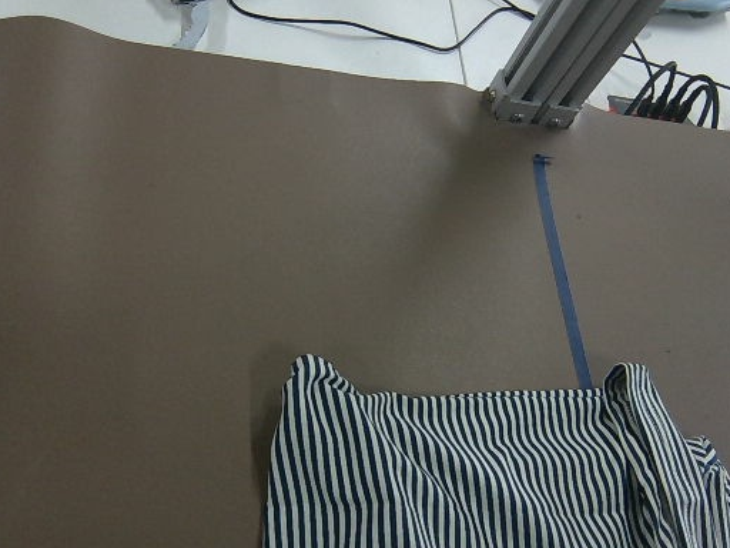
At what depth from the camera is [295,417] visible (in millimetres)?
359

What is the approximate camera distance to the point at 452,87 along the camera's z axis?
0.52 meters

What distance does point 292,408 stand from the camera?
0.36m

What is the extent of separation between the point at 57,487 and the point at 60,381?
5.4cm

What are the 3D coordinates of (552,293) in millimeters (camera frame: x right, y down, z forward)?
(129, 13, 456)

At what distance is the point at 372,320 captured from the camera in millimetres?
412

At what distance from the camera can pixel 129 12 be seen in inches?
23.95

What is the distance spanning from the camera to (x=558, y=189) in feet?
1.65

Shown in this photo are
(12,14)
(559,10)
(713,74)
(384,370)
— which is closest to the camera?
(384,370)

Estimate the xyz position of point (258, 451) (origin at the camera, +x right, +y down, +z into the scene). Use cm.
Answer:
(-5.7, 9.6, 35.8)

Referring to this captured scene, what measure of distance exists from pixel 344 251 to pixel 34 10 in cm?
37.8

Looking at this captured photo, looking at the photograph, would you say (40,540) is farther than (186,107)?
No

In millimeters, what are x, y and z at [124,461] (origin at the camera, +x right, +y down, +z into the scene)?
(-122, 95, 336)

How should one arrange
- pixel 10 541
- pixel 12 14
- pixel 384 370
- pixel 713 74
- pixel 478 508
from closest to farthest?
pixel 10 541 < pixel 478 508 < pixel 384 370 < pixel 12 14 < pixel 713 74

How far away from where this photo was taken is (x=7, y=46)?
16.96 inches

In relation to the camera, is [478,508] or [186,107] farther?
[186,107]

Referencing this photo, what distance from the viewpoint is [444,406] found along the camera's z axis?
39.6cm

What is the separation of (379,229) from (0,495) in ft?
0.86

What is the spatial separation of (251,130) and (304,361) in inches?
6.78

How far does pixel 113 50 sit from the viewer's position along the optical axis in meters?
0.45

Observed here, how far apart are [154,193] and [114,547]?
20.4 cm

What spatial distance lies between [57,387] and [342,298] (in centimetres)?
16.6

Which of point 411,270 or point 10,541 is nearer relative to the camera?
point 10,541
